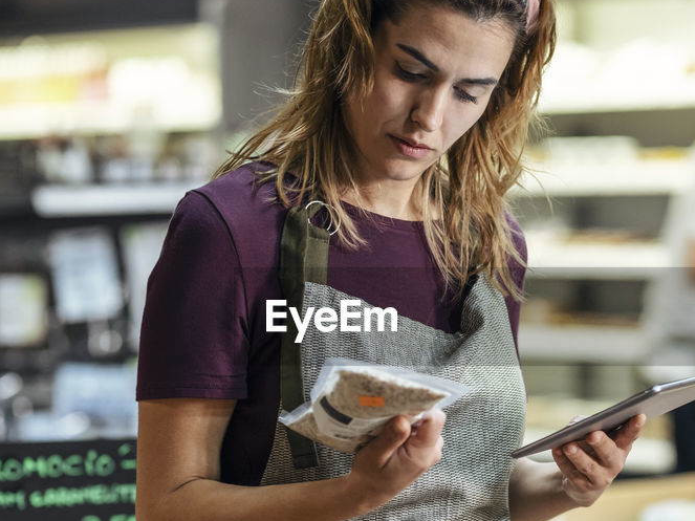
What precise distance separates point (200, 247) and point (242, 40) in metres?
5.11

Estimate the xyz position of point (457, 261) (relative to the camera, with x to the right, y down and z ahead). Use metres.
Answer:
(0.11, 0.00, 1.38)

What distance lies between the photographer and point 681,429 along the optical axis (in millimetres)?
4472

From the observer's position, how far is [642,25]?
6475 millimetres

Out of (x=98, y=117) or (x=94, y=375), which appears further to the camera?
(x=98, y=117)

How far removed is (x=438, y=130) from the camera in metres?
1.29

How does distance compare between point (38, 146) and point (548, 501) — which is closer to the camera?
point (548, 501)

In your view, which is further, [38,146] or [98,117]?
[98,117]

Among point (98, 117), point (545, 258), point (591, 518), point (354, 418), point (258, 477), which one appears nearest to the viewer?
point (354, 418)

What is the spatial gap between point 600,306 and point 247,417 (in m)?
5.51

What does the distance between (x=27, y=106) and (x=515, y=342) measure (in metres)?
6.45

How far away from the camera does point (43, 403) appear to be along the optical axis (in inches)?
176

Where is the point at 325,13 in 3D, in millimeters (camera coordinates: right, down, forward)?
(-20, -234, 1330)

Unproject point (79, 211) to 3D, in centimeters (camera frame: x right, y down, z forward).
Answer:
(-86, -16, 451)

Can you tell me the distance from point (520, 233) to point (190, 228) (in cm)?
44

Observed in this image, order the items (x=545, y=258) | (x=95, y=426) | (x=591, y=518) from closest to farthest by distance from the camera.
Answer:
(x=591, y=518) < (x=95, y=426) < (x=545, y=258)

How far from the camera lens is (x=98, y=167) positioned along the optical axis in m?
4.60

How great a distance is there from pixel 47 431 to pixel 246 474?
3.16 metres

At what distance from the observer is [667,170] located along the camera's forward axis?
579 centimetres

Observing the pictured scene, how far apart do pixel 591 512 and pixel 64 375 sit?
6.12 ft

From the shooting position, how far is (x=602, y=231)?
21.2ft

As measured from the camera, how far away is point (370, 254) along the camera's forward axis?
1.31 meters

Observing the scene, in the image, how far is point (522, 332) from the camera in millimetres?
1595
